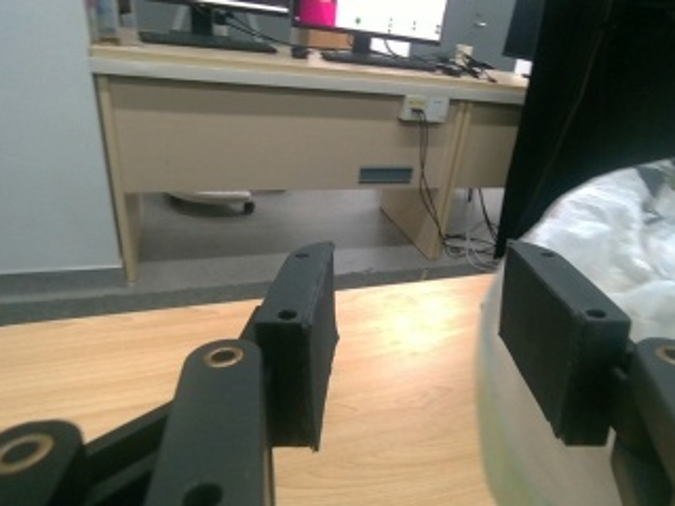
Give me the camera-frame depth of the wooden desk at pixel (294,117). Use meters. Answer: Around 1.47 metres.
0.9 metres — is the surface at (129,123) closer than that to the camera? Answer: No.
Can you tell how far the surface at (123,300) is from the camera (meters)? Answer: Around 1.49 metres.
